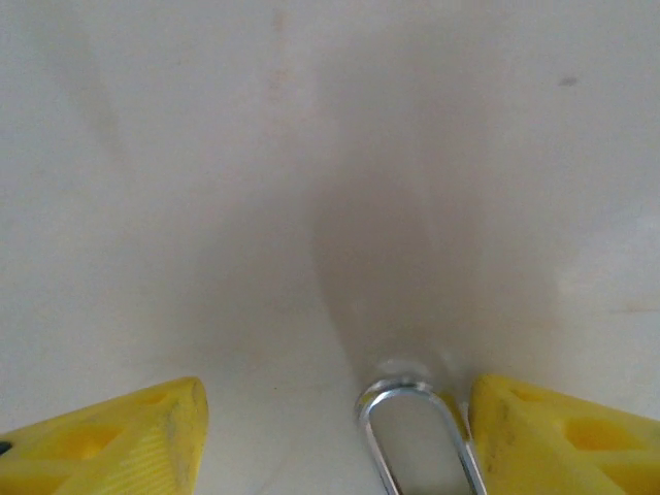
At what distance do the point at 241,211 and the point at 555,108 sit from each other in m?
0.07

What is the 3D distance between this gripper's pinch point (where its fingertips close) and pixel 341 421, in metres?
0.01

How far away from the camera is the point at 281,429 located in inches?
4.24

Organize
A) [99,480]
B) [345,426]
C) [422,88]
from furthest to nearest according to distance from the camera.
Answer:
1. [345,426]
2. [422,88]
3. [99,480]

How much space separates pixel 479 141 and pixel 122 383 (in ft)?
0.35

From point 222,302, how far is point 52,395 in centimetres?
6.3

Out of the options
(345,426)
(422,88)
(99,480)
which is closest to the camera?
(99,480)

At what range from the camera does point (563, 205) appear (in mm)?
79

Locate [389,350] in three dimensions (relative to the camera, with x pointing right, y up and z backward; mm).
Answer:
(14, -24, -95)

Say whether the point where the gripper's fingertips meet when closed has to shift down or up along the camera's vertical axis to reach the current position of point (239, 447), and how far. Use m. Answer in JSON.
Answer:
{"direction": "down", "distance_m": 0.021}

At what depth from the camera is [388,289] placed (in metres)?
0.09

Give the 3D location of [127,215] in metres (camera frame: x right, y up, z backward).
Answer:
(-0.046, 0.007, -0.091)

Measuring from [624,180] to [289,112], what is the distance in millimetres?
66

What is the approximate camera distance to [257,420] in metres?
0.11

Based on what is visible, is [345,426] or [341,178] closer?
[341,178]

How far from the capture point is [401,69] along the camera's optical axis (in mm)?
75

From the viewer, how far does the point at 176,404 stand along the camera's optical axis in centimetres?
7.9

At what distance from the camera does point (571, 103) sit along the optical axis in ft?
0.24

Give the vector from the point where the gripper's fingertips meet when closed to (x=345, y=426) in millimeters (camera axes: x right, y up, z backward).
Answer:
(2, -12, -11)

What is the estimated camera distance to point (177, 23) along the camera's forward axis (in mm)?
76

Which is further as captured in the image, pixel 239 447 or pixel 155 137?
pixel 239 447

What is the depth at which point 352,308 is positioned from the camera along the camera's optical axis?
9.3cm

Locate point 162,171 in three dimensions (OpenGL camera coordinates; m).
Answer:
(-0.036, 0.016, -0.087)

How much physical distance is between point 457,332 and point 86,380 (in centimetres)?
9.9

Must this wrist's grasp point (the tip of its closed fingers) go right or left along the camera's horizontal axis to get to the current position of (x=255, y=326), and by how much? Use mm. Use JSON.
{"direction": "left", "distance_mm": 20}

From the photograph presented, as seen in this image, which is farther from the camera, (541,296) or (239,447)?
(239,447)

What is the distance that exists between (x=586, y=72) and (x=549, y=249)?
0.110 feet
